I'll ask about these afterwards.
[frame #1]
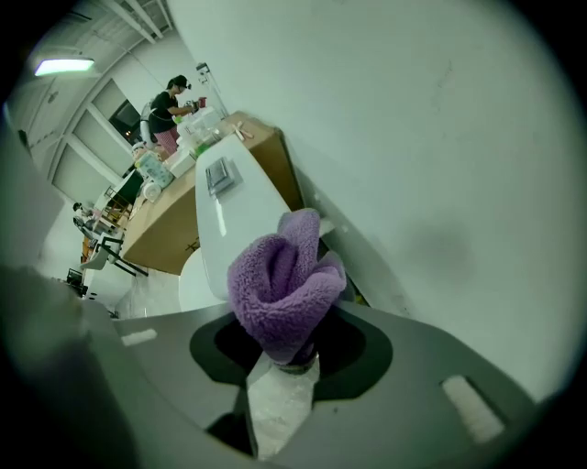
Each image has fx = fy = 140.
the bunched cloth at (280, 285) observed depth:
0.074 metres
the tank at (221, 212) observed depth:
0.184 metres
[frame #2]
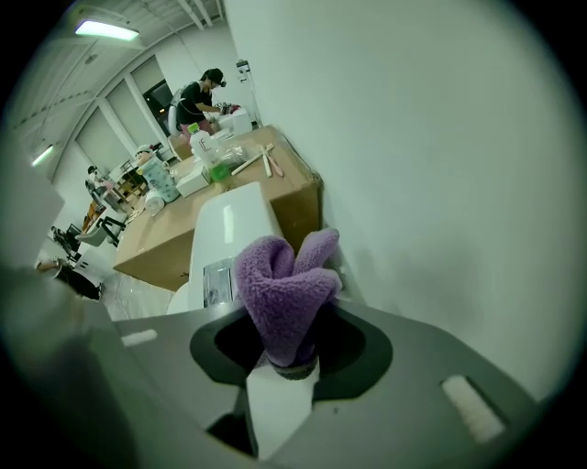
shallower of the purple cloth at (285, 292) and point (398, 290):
The purple cloth at (285, 292)
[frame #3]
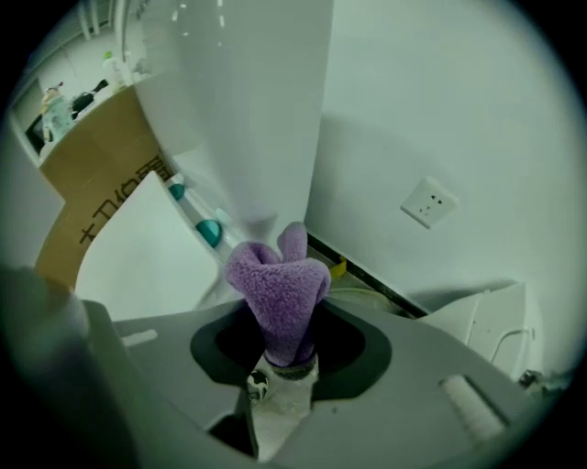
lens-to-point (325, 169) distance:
0.321 metres
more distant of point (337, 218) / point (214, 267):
Point (337, 218)
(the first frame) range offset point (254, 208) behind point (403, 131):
0.075 metres
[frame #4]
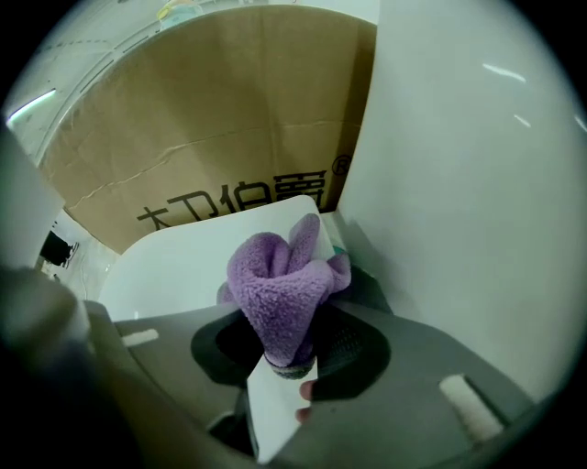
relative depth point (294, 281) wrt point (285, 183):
-0.130 metres
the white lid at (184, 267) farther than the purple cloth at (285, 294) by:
0.095 metres
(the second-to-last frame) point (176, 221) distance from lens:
0.188 metres
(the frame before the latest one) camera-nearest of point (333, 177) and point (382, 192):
Point (382, 192)
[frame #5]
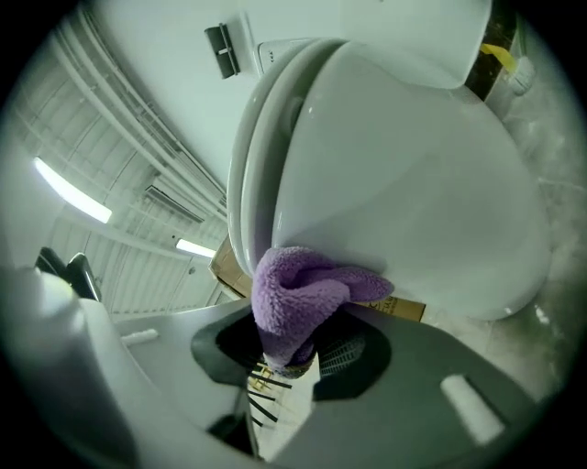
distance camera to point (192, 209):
2.303 metres
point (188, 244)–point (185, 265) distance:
0.883 metres
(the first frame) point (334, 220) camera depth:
0.434 metres
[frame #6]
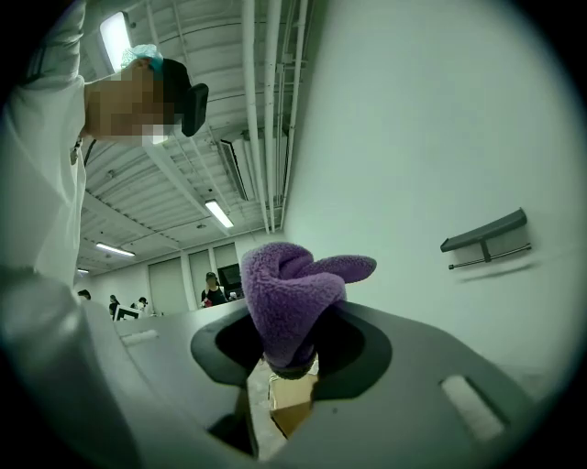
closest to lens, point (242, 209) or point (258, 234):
Point (242, 209)
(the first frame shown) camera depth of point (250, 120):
0.513 metres
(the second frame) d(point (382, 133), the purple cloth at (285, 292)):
0.157 metres
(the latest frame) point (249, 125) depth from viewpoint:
1.150 metres
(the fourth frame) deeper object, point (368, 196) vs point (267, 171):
Point (267, 171)
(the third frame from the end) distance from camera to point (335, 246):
0.186 metres
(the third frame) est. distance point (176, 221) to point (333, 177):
0.340 metres
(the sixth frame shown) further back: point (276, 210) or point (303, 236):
Point (276, 210)
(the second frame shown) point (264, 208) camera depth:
0.198 metres
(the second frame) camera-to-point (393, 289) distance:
0.162 metres
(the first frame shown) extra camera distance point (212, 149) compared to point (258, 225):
0.130 metres
